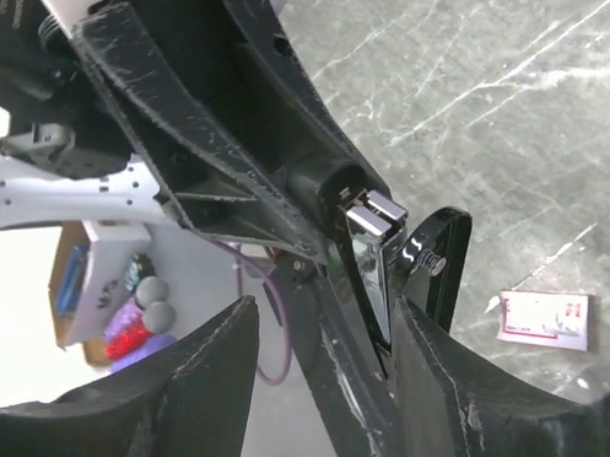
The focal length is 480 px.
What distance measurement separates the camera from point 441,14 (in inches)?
18.37

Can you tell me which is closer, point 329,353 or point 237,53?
point 237,53

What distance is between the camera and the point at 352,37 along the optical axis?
0.559 metres

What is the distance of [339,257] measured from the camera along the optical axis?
18.4cm

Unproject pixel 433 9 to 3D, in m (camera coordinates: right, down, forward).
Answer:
(0.128, -0.216, 0.474)

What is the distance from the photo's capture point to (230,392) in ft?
0.366

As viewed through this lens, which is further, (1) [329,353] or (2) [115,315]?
(2) [115,315]

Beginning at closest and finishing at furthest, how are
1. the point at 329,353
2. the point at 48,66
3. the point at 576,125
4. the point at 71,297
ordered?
the point at 48,66, the point at 576,125, the point at 329,353, the point at 71,297

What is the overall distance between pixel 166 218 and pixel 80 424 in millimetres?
460

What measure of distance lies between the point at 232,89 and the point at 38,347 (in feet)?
8.000

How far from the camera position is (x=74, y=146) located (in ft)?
0.994

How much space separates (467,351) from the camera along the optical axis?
0.314 ft

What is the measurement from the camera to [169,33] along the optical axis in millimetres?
203

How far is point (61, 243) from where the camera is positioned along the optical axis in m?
0.946

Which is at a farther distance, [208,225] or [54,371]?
[54,371]

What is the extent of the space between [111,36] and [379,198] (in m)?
0.112

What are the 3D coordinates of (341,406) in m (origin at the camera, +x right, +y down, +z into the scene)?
(0.038, 0.183, 0.489)

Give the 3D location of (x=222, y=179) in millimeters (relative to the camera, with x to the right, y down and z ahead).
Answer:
(-35, -21, 211)

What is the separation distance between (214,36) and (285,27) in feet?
1.609

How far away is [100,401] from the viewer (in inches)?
2.85

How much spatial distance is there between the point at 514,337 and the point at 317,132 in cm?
25.2

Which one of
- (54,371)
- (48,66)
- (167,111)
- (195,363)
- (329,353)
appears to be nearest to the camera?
(195,363)

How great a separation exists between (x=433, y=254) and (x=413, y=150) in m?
0.333
